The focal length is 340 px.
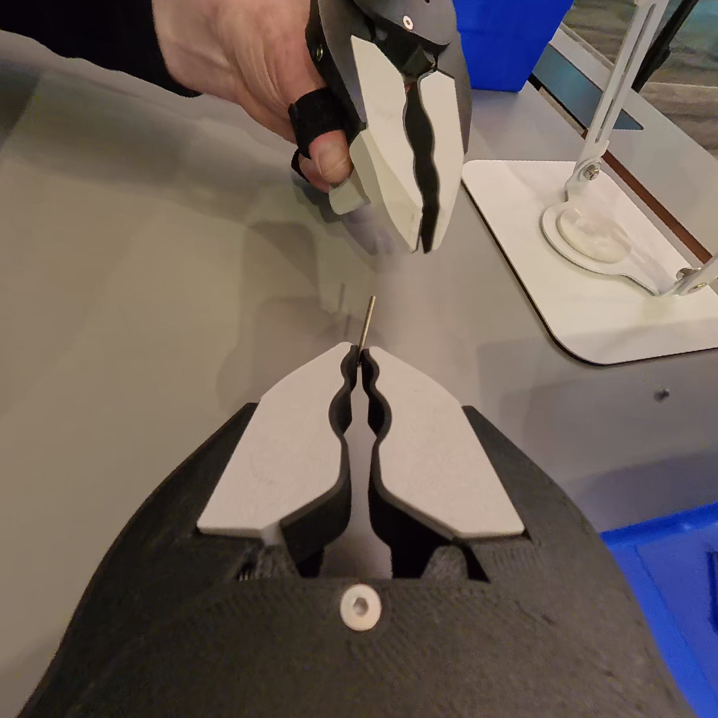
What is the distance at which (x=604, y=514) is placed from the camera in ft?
0.568

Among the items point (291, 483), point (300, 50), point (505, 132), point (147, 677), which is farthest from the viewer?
point (505, 132)

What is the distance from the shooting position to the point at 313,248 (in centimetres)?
24.3

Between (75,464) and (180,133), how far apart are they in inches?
10.77

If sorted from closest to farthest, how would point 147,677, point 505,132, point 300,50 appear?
point 147,677 → point 300,50 → point 505,132

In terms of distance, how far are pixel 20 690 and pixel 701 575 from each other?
0.287 meters

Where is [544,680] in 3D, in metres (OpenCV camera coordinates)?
(0.024, 0.041, 0.042)

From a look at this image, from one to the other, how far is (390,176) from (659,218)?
0.328 meters

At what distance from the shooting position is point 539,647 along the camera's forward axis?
0.045 metres

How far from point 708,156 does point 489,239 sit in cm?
38.1

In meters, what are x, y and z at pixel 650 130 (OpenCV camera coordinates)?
(0.367, -0.287, 0.437)

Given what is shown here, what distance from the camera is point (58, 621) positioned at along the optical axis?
0.123m

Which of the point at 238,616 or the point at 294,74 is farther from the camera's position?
the point at 294,74

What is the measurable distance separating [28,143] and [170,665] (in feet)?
1.189

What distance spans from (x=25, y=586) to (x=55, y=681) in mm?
126

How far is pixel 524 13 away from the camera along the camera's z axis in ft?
1.186

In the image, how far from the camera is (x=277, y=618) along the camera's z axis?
4.8 centimetres

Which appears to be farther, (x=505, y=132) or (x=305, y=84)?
(x=505, y=132)

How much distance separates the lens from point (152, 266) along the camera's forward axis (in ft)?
0.704

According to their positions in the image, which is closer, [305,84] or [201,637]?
[201,637]

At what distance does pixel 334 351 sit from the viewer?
0.121 m

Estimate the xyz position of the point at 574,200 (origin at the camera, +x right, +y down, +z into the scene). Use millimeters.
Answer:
(194, -142, 310)

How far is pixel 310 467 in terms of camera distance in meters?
0.076
